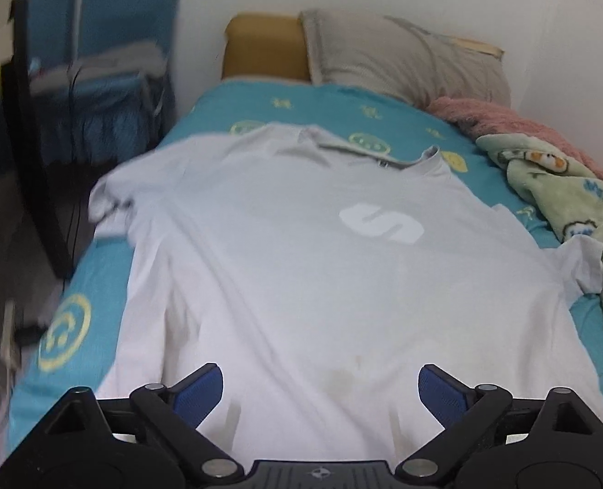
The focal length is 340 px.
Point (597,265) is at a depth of 385 millimeters.
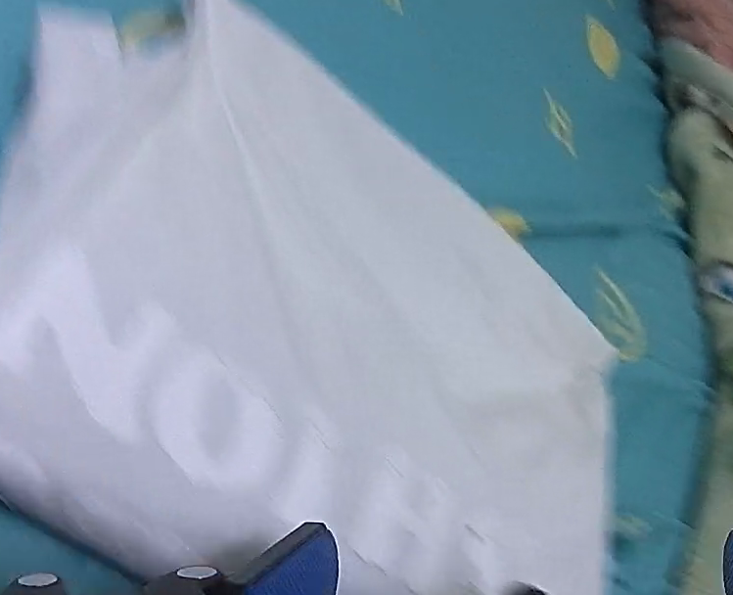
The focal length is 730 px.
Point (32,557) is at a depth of 186 millimeters.
